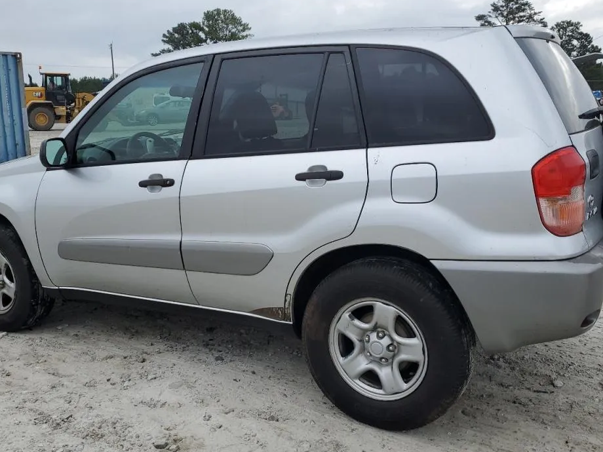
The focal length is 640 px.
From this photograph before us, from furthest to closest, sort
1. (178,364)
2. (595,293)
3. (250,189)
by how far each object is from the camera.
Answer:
(178,364) > (250,189) > (595,293)

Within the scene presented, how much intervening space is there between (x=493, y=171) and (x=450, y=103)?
0.38 metres

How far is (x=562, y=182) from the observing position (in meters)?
2.56

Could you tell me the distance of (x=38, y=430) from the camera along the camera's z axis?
303 cm

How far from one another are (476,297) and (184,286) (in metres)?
1.62

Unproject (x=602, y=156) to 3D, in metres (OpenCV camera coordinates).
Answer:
(1.43, -0.33, 3.07)

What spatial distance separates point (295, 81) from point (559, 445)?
2120 millimetres

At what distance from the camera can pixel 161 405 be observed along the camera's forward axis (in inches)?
129

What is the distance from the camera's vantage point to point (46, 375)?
3.65 m

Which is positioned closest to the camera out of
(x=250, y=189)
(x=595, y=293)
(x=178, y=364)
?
(x=595, y=293)

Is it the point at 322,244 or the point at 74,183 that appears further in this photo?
the point at 74,183

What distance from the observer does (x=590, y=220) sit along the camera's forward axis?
2.83 meters

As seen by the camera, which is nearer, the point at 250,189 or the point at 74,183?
the point at 250,189

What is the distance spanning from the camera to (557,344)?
403 cm

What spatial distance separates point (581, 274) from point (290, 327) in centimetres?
141

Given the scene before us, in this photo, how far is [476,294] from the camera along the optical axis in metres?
2.69

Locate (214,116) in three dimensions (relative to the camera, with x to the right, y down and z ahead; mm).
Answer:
(-457, -577, 3407)

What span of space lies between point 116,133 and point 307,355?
178 centimetres

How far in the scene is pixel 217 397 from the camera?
336 cm

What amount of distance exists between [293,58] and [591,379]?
239cm

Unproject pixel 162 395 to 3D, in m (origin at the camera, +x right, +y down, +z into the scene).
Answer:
(-0.74, 0.90, 3.38)

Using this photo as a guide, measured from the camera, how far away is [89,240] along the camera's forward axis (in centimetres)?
377
